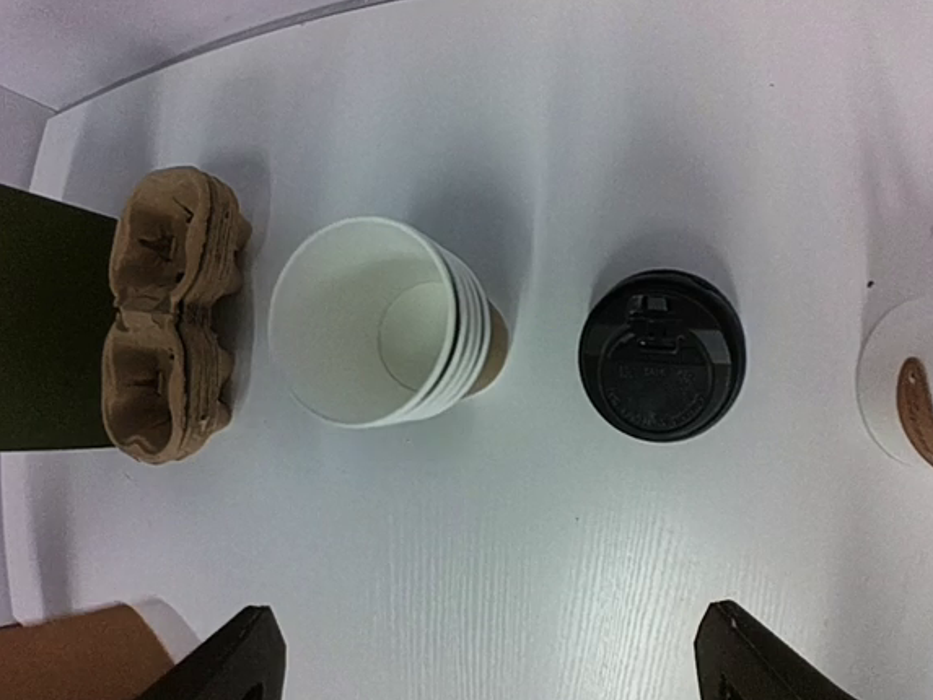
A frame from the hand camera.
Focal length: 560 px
<question>I need to center on the brown logo. Shift left or right?</question>
<answer>For the brown logo, it's right.</answer>
<question>I need to center on the round black domed plastic lid. Shift left or right?</question>
<answer>For the round black domed plastic lid, it's right.</answer>
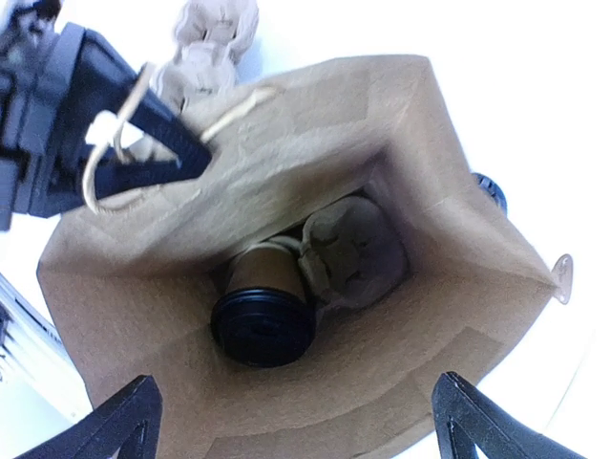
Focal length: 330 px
<question>I need to center on the black domed lid located at (263, 327). Shift left or right?</question>
<answer>For the black domed lid located at (263, 327), it's left.</answer>
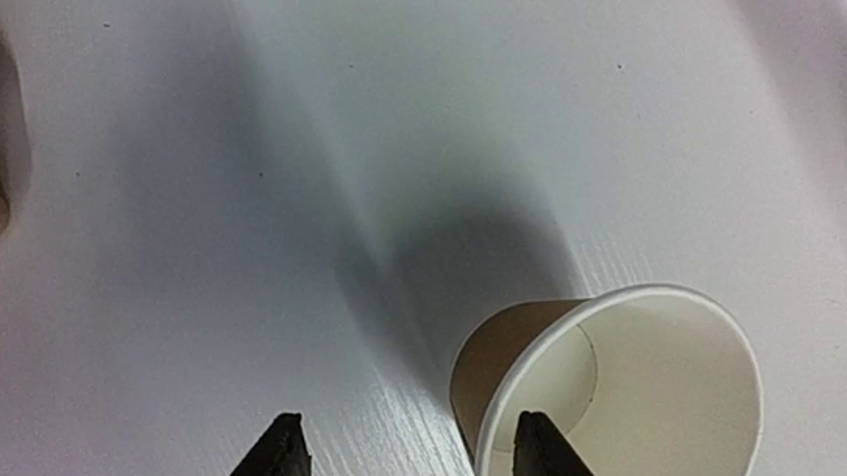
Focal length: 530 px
<question>I need to center on the cup located at (643, 373). Shift left or right?</question>
<answer>For the cup located at (643, 373), it's right.</answer>
